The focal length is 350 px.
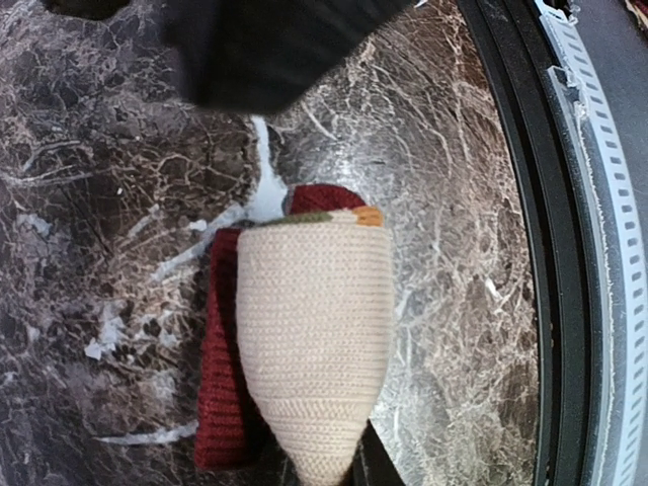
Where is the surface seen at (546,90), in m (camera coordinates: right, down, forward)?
(0.134, -0.089, 0.158)

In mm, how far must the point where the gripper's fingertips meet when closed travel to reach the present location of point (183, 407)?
45

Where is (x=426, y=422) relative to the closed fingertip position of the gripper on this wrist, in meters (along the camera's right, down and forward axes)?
(0.040, 0.016, 0.025)

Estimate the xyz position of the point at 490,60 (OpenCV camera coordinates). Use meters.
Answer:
(0.092, -0.097, 0.150)

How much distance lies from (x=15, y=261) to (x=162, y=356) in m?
0.064

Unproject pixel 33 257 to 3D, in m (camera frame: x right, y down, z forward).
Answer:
(-0.096, 0.004, 0.092)

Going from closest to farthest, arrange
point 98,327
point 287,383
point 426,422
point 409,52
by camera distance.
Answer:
point 287,383 → point 98,327 → point 426,422 → point 409,52

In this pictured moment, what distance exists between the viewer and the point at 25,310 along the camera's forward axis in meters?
0.089

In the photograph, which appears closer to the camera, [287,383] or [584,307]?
[287,383]

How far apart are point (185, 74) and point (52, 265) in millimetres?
83

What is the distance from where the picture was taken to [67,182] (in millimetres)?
98

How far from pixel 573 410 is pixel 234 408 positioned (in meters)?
0.172

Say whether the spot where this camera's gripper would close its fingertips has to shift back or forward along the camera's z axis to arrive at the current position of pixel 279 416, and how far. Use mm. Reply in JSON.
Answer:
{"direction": "back", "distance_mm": 20}

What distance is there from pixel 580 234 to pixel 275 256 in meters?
0.166

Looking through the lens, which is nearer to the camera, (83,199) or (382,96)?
(83,199)

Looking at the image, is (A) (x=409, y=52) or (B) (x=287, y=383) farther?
(A) (x=409, y=52)

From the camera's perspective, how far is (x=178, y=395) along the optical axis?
3.86 inches

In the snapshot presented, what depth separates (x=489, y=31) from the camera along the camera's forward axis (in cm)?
15.4

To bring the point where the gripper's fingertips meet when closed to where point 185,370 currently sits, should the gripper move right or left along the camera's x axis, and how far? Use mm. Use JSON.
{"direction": "left", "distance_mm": 43}

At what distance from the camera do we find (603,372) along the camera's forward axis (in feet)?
0.464

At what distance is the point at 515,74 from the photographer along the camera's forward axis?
0.153 meters

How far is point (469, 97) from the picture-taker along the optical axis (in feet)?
0.462

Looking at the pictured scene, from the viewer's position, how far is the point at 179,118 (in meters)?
0.110

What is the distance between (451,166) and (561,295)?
0.281ft

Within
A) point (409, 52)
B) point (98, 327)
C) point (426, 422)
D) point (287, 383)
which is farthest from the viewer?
point (409, 52)

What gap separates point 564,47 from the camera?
16.9 cm

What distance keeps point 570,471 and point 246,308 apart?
203 millimetres
